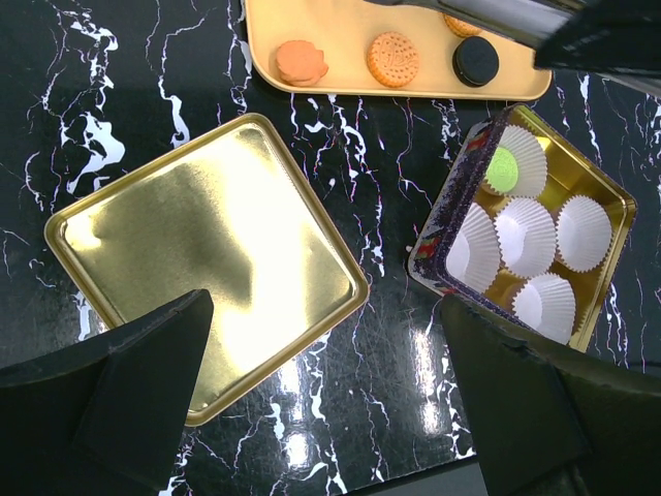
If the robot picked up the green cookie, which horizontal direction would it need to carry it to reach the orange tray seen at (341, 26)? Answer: Left.
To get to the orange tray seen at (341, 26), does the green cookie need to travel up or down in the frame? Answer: Up.
